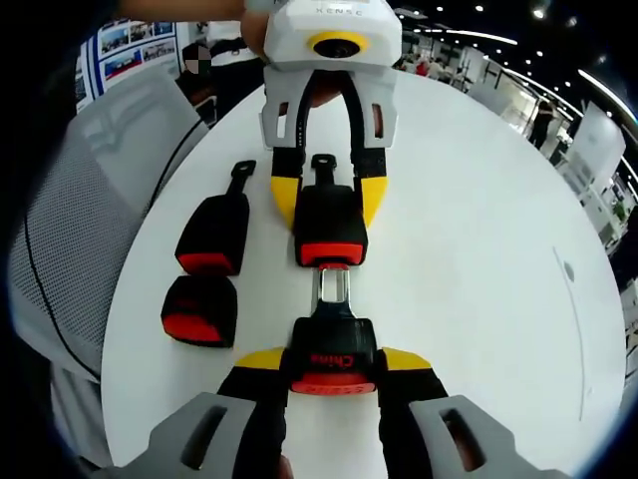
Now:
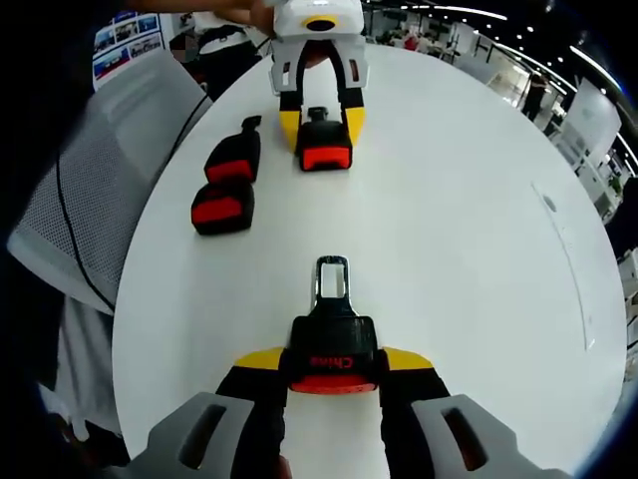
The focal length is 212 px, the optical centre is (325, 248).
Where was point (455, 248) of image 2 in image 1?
[470, 369]
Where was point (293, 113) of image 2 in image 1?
[290, 180]
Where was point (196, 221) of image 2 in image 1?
[169, 331]
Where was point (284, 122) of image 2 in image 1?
[277, 193]
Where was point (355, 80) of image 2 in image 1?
[378, 136]
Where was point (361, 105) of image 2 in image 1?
[382, 173]
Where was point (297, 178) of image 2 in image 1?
[293, 271]
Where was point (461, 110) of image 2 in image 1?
[483, 157]
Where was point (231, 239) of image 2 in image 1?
[211, 352]
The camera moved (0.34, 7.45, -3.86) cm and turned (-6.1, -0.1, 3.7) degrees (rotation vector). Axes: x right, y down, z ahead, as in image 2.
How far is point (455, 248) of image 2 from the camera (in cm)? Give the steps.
In image 1: (470, 369)
Lens distortion: too large to triangulate
Depth ≈ 16.6 cm
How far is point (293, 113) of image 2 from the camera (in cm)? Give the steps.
In image 1: (290, 180)
Lens distortion: too large to triangulate
Depth ≈ 18.6 cm
